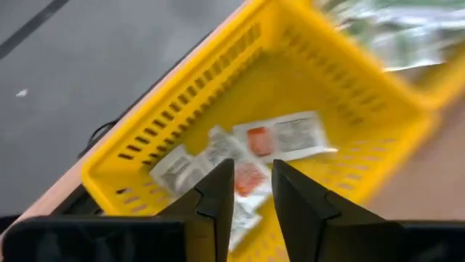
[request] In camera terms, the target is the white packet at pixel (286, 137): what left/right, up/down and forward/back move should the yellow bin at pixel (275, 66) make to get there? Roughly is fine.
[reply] right by 1 centimeter, down by 5 centimeters, back by 1 centimeter
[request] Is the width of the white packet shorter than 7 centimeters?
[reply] yes
